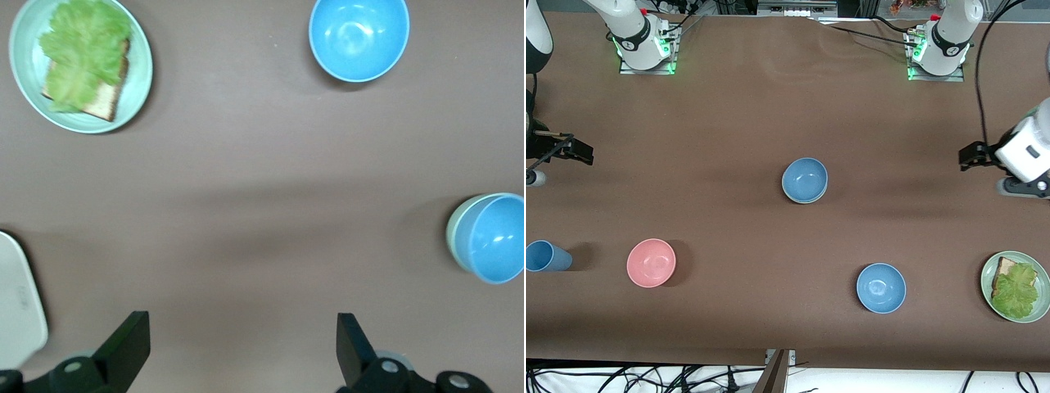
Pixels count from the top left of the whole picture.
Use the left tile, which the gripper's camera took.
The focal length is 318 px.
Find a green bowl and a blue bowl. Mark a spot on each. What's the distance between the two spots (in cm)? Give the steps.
Green bowl: at (451, 234), depth ≈ 49.9 cm
Blue bowl: at (493, 238), depth ≈ 52.5 cm
Gap across the image ≈ 8.7 cm
Depth gap = 52.5 - 49.9 = 2.6 cm
Distance = √(gap across the image² + depth gap²) = √(8.7² + 2.6²) = 9.1 cm
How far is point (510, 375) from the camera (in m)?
0.600
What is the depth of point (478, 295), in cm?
56.6
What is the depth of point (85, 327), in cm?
57.1
